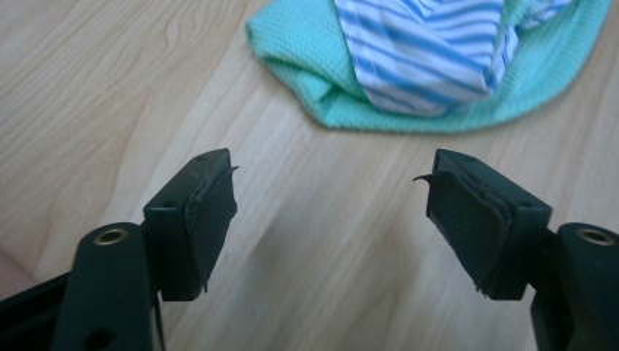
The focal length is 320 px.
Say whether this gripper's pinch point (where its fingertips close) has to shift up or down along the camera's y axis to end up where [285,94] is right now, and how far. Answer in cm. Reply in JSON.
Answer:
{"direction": "up", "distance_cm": 4.4}

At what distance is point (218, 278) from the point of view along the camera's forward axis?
113 mm

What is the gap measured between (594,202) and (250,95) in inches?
5.71

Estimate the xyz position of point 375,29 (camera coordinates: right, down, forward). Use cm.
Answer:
(2.7, -5.8, 12.7)

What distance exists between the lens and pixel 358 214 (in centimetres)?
12.0

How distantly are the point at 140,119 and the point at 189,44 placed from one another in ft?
0.158

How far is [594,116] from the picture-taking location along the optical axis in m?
0.133

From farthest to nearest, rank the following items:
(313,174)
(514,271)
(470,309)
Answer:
(313,174), (470,309), (514,271)

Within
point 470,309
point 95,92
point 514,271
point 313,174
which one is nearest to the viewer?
point 514,271

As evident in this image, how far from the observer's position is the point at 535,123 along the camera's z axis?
13.3cm

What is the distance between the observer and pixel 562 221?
0.377 feet

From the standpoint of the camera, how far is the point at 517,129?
0.132m

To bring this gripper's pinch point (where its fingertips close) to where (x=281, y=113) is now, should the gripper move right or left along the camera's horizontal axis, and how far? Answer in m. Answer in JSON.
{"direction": "left", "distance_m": 0.023}

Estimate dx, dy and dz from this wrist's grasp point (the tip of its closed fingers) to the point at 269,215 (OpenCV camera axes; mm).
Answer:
(-26, 9, 9)

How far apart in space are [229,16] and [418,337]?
0.172 m

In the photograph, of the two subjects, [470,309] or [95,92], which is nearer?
[470,309]

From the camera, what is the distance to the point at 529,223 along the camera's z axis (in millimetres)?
65

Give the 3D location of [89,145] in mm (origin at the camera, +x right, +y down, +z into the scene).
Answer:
(-97, -13, 140)

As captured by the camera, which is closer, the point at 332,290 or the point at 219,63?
the point at 332,290

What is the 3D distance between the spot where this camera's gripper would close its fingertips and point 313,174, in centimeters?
1.9

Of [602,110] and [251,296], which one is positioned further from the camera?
[602,110]

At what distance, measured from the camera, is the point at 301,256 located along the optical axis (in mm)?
114

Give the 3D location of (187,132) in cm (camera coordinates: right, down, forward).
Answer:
(-5.3, -1.9, 14.0)

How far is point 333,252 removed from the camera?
11.4 cm

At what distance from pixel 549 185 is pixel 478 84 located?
0.049m

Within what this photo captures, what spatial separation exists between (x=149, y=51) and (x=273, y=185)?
10.2 centimetres

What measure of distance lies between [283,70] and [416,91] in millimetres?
58
